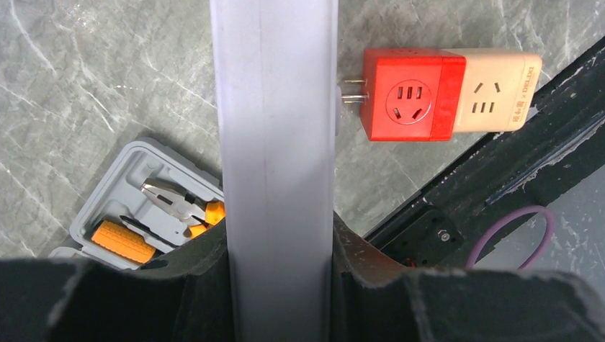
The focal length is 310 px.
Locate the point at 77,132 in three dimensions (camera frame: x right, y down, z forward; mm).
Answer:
(-187, -32, 256)

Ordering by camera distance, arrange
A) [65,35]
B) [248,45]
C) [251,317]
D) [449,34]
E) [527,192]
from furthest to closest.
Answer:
[527,192], [449,34], [65,35], [251,317], [248,45]

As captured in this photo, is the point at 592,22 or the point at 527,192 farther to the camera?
the point at 527,192

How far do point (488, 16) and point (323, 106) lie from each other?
0.848ft

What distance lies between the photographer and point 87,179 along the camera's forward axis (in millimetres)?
274

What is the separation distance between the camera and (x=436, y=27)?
25.2 cm

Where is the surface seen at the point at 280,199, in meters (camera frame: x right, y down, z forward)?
(-0.006, 0.007, 0.078)

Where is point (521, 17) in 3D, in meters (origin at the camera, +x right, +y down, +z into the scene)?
(0.182, -0.127, 0.257)

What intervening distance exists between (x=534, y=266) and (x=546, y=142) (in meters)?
0.17

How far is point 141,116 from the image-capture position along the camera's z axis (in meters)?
0.26

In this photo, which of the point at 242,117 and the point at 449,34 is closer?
the point at 242,117

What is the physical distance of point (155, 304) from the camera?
0.159ft

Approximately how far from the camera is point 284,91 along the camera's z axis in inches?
2.79

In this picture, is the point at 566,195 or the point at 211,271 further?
the point at 566,195

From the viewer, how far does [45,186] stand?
27.2cm

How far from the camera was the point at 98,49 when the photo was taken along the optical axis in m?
0.23

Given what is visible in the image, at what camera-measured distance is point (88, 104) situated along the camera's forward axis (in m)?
0.25

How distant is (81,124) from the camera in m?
0.25

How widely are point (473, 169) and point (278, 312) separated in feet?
0.96

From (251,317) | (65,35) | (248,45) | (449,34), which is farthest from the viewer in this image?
(449,34)

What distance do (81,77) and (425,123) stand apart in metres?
0.26

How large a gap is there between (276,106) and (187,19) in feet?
0.66

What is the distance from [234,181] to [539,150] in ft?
1.15
